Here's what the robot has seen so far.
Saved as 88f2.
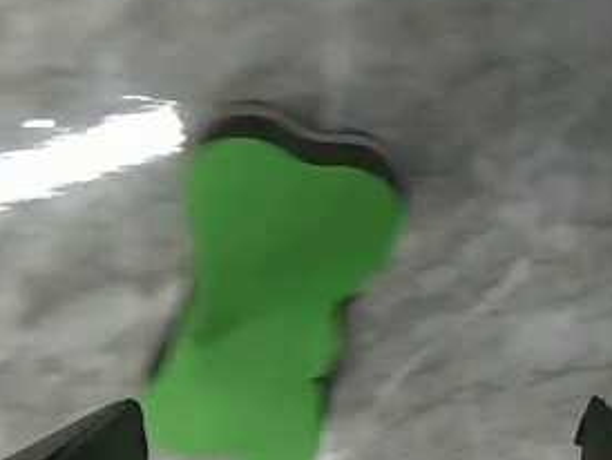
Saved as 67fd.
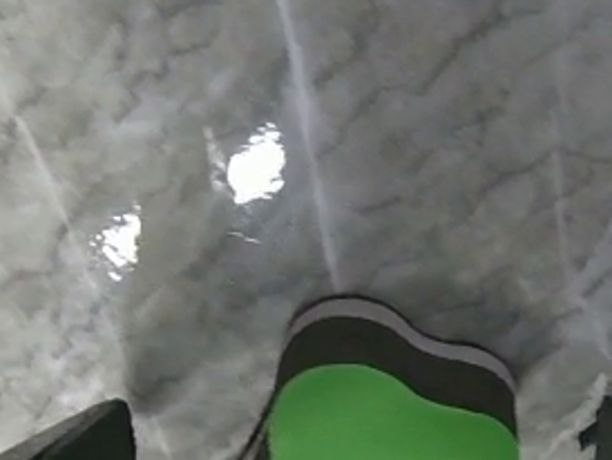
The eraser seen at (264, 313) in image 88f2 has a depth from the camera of one hundred sixty-four millimetres.
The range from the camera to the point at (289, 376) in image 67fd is one hundred thirty millimetres.
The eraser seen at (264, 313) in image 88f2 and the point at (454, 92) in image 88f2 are fifty-three millimetres apart.
